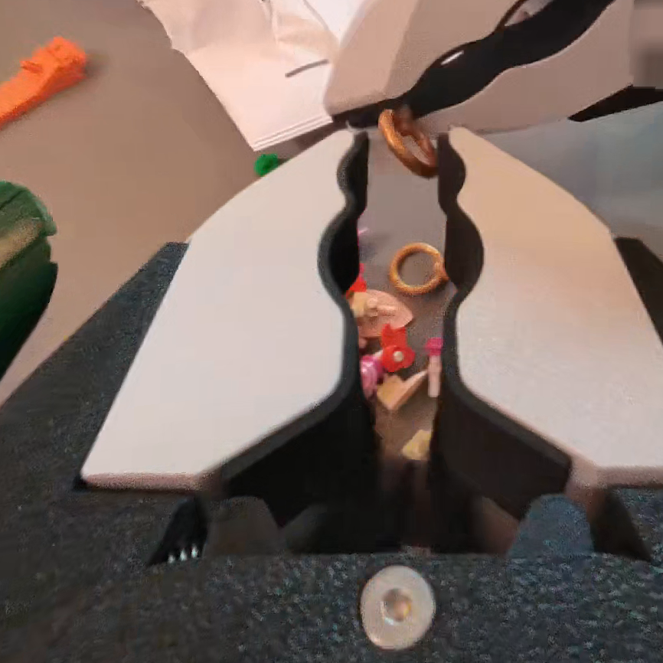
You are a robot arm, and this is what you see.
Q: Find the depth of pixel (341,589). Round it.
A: approx. 6 centimetres
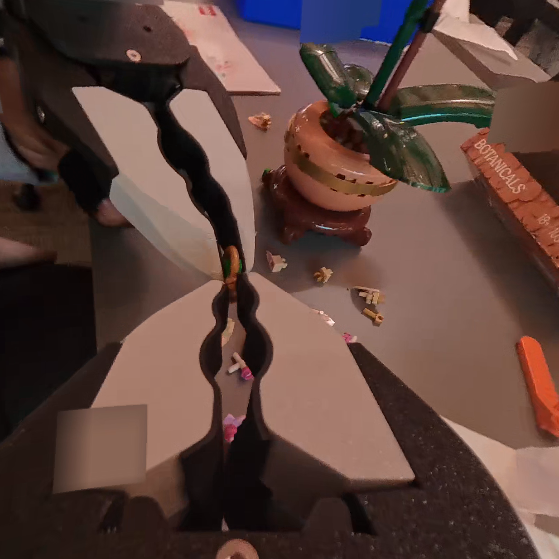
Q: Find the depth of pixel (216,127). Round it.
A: approx. 17 centimetres
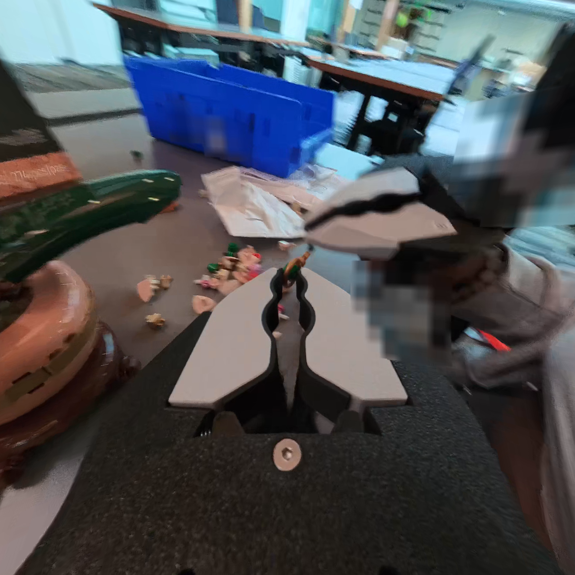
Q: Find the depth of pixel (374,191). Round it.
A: approx. 16 centimetres
